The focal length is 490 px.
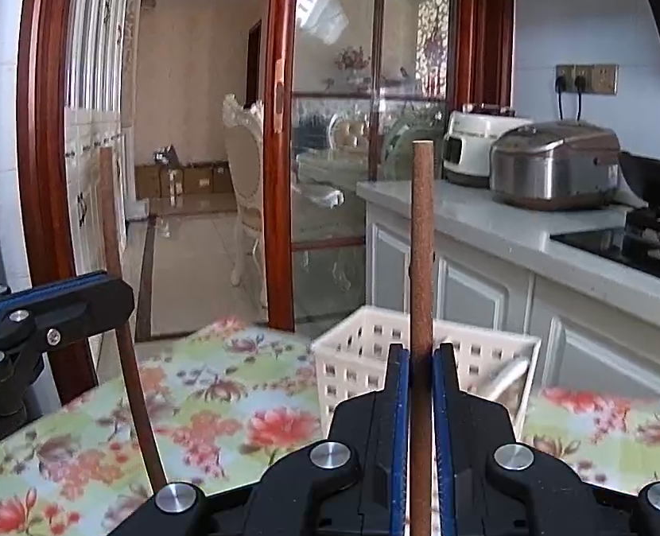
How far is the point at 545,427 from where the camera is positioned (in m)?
0.46

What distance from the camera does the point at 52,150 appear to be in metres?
1.28

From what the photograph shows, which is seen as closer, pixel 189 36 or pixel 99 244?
pixel 99 244

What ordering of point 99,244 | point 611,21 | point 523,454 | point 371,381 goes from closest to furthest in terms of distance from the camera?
point 523,454 < point 371,381 < point 611,21 < point 99,244

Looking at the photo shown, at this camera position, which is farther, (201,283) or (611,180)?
(201,283)

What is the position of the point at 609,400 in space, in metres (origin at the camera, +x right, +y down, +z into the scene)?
(0.315, 0.160, 0.487)

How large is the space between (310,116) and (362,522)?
61.92 inches

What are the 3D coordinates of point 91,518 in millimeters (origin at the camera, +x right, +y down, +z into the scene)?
(-215, 214, 350)

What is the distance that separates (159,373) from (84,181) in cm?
169.4

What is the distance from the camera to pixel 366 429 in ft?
0.30

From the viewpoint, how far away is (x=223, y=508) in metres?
0.08

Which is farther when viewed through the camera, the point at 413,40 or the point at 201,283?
the point at 201,283

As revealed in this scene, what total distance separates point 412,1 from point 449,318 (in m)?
1.14

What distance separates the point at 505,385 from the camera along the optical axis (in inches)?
13.25

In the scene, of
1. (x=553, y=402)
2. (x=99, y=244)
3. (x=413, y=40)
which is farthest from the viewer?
(x=99, y=244)

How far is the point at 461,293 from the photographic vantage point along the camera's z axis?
1.06 meters

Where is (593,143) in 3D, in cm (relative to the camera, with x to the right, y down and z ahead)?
(62.1, -29.7, 102.3)

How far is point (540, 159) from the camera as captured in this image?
3.416 feet

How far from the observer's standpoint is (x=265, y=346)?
0.67 meters

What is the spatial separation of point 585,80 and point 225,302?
2.14m

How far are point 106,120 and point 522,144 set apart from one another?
248.1cm

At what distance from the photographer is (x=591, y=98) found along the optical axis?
1248 millimetres

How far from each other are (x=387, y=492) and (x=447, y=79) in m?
1.79
